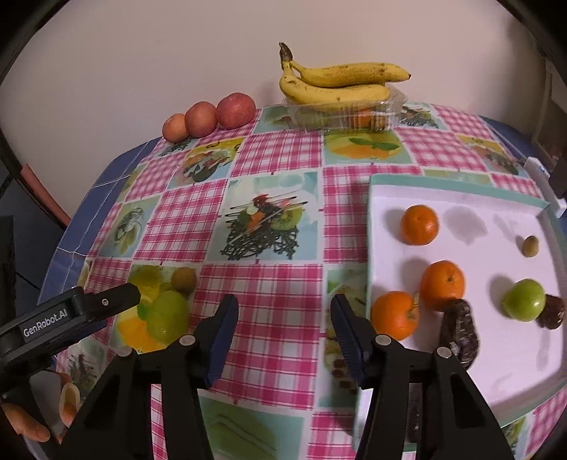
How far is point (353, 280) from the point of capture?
0.172 metres

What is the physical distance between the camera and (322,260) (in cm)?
18.7

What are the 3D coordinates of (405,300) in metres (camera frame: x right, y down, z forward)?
(0.079, 0.037, 0.121)

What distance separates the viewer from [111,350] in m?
0.176

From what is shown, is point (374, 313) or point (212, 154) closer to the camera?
point (374, 313)

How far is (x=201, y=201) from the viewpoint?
0.880ft

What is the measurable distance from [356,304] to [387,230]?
75mm

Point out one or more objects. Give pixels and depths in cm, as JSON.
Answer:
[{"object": "tray", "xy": [370, 247], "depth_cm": 15.8}]

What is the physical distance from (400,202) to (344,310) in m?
0.154

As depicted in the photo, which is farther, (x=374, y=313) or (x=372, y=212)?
(x=372, y=212)

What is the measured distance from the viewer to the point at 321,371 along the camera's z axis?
13.9 centimetres

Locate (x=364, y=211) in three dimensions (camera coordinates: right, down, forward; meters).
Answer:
(0.082, -0.032, 0.205)

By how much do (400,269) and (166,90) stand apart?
0.591 meters

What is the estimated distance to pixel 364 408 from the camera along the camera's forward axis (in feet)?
0.369

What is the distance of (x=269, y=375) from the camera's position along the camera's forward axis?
0.144 metres

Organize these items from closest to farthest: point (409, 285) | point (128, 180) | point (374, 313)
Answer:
point (374, 313) → point (409, 285) → point (128, 180)

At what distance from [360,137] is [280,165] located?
0.126 m

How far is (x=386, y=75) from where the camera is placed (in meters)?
0.227
